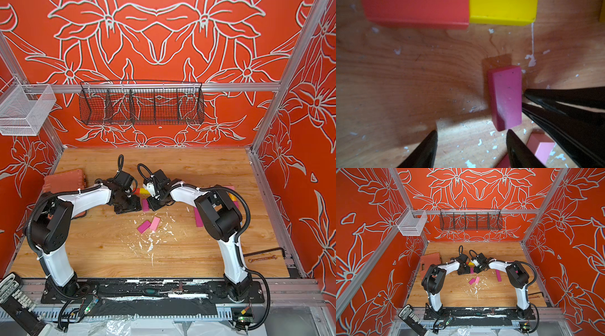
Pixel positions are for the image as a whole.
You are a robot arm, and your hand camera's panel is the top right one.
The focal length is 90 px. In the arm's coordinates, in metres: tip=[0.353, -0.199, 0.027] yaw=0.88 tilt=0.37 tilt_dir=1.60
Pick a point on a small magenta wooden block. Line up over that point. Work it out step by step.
Small magenta wooden block: at (505, 97)
Going straight down, the gripper lands at: (469, 128)
Error right in the picture ≈ 0.030 m
Error up in the picture ≈ 0.038 m
Picture right, in the arm's axes = (cos(yaw), sin(yaw)) = (cos(0.88), sin(0.88)) = (0.637, 0.771)
Picture up, in the arm's axes = (-sin(yaw), cos(yaw)) = (-0.771, 0.637)
Move = error right * picture right + error up * picture up = 0.030 * (0.637, 0.771) + 0.038 * (-0.771, 0.637) = (-0.010, 0.047) m
Goal = tip + move = (0.353, -0.199) + (-0.010, 0.047) = (0.343, -0.152) m
Distance to move = sqrt((-0.010)^2 + 0.047^2) = 0.048 m
Already lined up (within 0.02 m)? 0.048 >= 0.02, so no
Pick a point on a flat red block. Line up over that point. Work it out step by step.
Flat red block: at (417, 12)
Going straight down, the gripper lands at: (469, 128)
Error right in the picture ≈ -0.037 m
Error up in the picture ≈ 0.097 m
Picture right, in the arm's axes = (cos(yaw), sin(yaw)) = (cos(0.88), sin(0.88)) = (0.637, 0.771)
Picture up, in the arm's axes = (-sin(yaw), cos(yaw)) = (-0.771, 0.637)
Move = error right * picture right + error up * picture up = -0.037 * (0.637, 0.771) + 0.097 * (-0.771, 0.637) = (-0.098, 0.033) m
Goal = tip + move = (0.353, -0.199) + (-0.098, 0.033) = (0.255, -0.166) m
Distance to move = sqrt((-0.098)^2 + 0.033^2) = 0.103 m
Already lined up (within 0.02 m)? 0.103 >= 0.02, so no
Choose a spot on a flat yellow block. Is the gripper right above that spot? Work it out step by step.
Flat yellow block: at (501, 11)
Going straight down, the gripper lands at: (469, 128)
Error right in the picture ≈ 0.020 m
Error up in the picture ≈ 0.102 m
Picture right, in the arm's axes = (cos(yaw), sin(yaw)) = (cos(0.88), sin(0.88)) = (0.637, 0.771)
Picture up, in the arm's axes = (-sin(yaw), cos(yaw)) = (-0.771, 0.637)
Move = error right * picture right + error up * picture up = 0.020 * (0.637, 0.771) + 0.102 * (-0.771, 0.637) = (-0.066, 0.080) m
Goal = tip + move = (0.353, -0.199) + (-0.066, 0.080) = (0.287, -0.119) m
Distance to move = sqrt((-0.066)^2 + 0.080^2) = 0.104 m
Lined up (within 0.02 m)? 0.104 >= 0.02, so no
